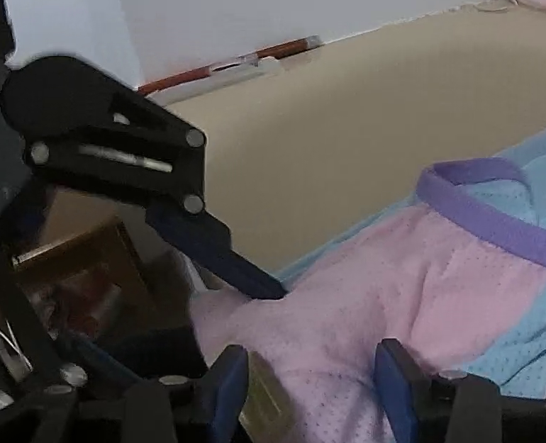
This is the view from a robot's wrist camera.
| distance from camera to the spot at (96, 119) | 0.199 m |
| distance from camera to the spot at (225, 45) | 0.523 m |
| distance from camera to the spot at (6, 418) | 0.076 m |
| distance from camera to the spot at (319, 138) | 0.347 m |
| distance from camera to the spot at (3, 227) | 0.176 m |
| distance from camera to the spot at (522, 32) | 0.466 m |
